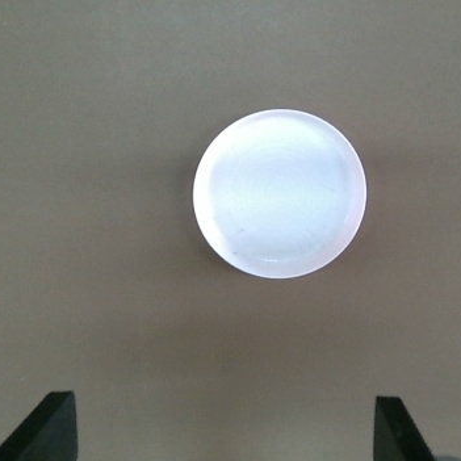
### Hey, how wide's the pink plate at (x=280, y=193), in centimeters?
18.5cm.

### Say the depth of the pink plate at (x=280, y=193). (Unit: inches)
22.0in.

